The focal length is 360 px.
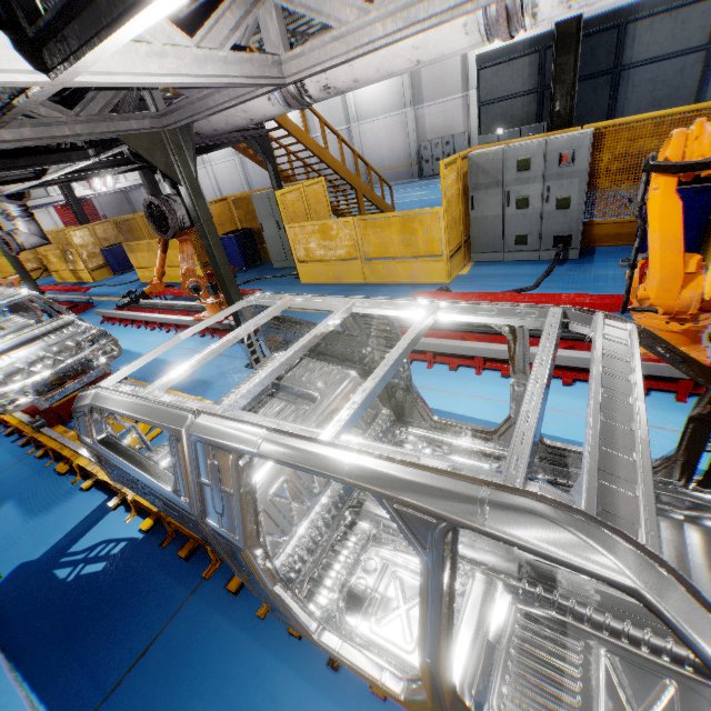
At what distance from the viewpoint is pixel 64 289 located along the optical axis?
40.6 ft

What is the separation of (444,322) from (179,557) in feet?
14.1

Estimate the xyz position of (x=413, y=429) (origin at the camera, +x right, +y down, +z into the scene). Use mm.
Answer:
(534, 676, 3252)

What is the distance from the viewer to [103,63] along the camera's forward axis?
2135 mm

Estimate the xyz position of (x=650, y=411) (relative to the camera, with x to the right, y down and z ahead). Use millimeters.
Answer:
(2888, 549, 3480)

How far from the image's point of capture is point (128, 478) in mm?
2145

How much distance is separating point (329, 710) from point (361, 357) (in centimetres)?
233

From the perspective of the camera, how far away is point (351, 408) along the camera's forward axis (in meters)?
1.50

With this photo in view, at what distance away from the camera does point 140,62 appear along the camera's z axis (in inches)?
90.5

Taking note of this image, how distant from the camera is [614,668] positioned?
5.76 feet

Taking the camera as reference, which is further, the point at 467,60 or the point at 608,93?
the point at 467,60

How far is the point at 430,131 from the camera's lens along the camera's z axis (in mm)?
22250

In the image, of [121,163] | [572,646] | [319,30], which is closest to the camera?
[572,646]

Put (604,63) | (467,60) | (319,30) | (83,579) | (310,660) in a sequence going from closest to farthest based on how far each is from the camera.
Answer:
(310,660)
(83,579)
(604,63)
(467,60)
(319,30)

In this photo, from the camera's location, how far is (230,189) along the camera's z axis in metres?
32.9

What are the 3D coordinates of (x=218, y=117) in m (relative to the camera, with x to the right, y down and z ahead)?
(-1.57, -2.73, 4.07)

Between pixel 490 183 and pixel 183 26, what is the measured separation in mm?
5674

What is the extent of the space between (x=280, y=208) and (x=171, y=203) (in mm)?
3909

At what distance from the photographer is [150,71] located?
92.7 inches

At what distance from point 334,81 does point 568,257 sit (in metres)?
5.91

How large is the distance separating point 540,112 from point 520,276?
8600 millimetres

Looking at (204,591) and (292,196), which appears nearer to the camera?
(204,591)

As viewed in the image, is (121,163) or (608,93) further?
(608,93)
